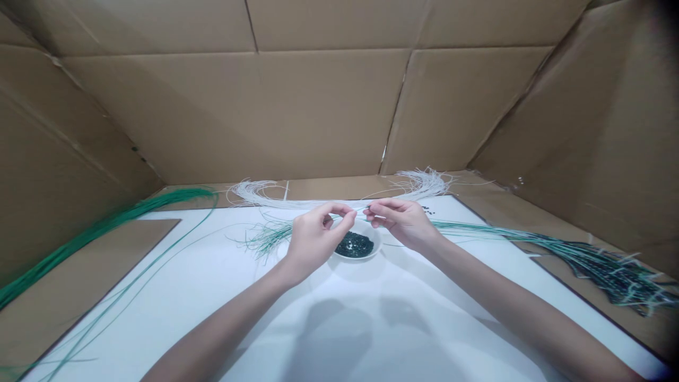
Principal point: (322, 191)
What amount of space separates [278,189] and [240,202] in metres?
0.129

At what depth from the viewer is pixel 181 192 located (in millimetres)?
558

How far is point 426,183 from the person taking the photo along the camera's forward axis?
54.4 cm

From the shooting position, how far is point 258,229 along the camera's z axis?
40.0cm

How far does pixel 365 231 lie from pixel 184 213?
1.626 ft

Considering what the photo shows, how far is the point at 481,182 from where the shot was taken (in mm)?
568

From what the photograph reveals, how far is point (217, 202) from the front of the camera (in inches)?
20.00

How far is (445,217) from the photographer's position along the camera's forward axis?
16.85 inches

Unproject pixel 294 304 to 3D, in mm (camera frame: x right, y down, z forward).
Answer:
(-44, 239, 266)

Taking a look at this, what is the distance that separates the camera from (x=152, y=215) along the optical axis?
0.465 metres

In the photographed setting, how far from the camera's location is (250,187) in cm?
56.2

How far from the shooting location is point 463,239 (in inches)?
14.29

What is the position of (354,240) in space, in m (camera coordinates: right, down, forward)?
(0.072, 0.144, 0.366)

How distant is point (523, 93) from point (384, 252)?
0.673m

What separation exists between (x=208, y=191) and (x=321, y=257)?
0.544 m

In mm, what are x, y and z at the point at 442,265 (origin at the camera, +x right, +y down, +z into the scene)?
(154, 128, 214)
